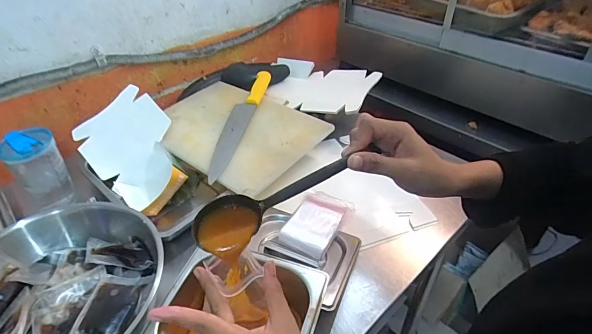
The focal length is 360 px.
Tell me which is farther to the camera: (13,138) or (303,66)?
(303,66)

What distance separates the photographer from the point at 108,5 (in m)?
0.72

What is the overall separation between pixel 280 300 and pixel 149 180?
0.46 m

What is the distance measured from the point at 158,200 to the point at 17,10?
1.449 feet

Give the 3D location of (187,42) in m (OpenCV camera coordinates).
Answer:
(-0.269, -0.309, 0.865)

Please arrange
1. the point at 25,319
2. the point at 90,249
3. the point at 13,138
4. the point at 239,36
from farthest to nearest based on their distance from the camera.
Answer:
the point at 239,36 > the point at 13,138 > the point at 90,249 > the point at 25,319

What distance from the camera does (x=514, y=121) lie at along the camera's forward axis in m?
0.76

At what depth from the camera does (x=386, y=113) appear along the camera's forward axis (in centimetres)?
90.1

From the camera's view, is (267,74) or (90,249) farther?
(267,74)

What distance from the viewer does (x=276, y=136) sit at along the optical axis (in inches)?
27.95

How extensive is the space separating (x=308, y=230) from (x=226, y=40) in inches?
23.41

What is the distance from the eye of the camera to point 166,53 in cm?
84.2

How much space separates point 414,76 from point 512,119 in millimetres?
228

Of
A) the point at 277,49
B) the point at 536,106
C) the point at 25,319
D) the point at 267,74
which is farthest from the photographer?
the point at 277,49

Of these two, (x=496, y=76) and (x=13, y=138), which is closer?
(x=13, y=138)

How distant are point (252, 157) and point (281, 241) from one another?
17.2 cm

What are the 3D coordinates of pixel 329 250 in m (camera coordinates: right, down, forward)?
(0.050, 0.128, 0.557)

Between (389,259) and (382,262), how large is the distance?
0.01 m

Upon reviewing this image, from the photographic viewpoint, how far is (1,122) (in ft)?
2.28

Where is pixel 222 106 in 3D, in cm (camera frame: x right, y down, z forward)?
(-16.4, -13.4, 78.3)

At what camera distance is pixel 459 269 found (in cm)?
123.3

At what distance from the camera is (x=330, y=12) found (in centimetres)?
110.5

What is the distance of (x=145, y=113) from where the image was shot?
71.4 cm
